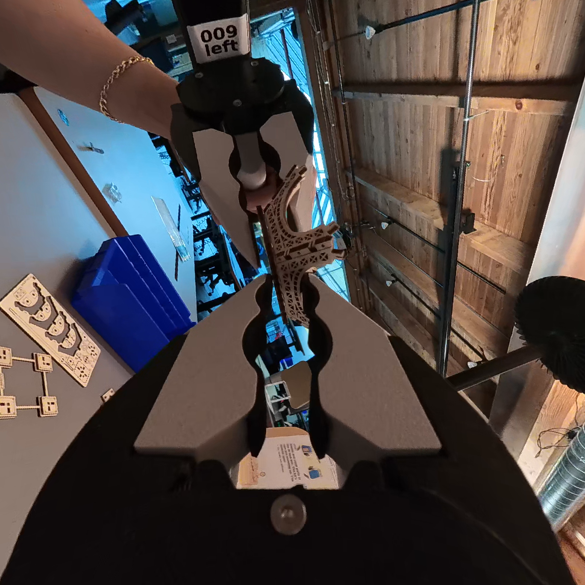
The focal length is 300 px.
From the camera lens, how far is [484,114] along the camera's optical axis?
2.822 metres

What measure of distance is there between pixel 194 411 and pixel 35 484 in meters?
0.407

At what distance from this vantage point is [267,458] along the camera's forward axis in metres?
0.562

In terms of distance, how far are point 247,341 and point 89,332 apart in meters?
0.551

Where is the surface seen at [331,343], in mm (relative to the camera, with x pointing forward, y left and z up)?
(91, -12, -16)

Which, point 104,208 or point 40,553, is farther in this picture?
point 104,208

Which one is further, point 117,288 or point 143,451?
point 117,288

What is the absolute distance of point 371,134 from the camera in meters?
4.791

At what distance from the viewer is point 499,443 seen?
6.4 cm

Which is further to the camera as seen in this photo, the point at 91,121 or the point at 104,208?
the point at 91,121

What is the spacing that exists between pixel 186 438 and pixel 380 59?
5.001 meters

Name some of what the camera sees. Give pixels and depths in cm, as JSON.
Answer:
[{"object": "bin", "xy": [129, 294], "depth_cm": 50.6}, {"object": "model", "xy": [297, 251], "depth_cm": 12.9}]

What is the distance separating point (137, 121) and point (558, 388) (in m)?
3.207

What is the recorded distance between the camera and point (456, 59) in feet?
9.509

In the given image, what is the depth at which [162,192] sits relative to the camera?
1494 mm

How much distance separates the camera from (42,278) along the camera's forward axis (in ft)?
1.513

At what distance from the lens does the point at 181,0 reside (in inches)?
6.95

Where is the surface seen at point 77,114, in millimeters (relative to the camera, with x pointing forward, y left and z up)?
(800, 563, 462)
